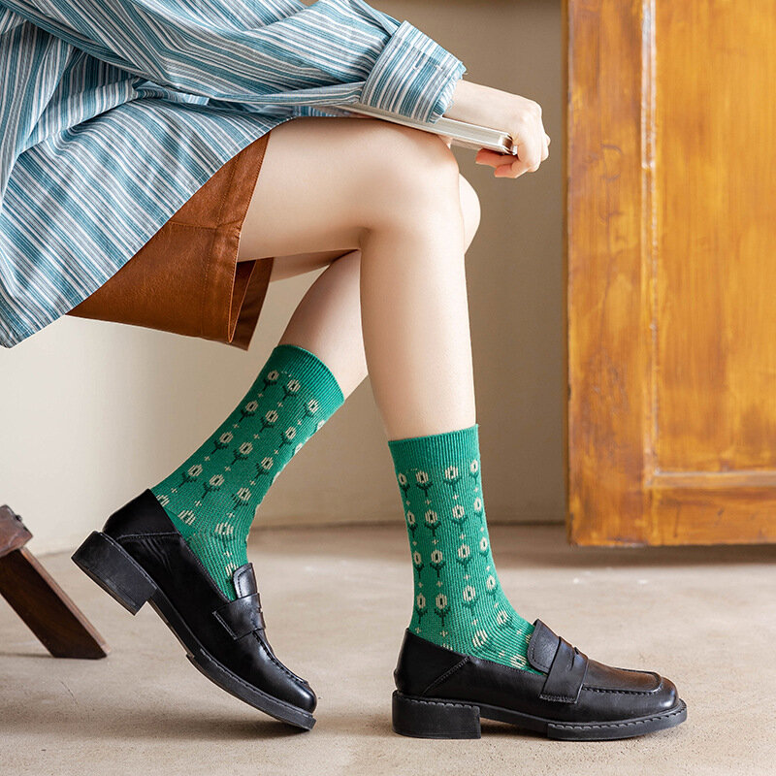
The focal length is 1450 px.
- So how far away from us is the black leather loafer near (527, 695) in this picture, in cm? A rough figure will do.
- The black leather loafer near (527, 695) sits about 131 cm away.
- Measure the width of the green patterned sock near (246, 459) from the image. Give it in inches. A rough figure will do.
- My estimate is 3 in.
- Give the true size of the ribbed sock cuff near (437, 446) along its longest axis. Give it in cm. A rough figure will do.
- Around 8 cm, longest side.
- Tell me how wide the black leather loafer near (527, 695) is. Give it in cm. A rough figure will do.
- 10 cm wide.
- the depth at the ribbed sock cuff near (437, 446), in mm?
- Around 1284 mm.
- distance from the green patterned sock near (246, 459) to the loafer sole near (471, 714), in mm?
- 315 mm or so.
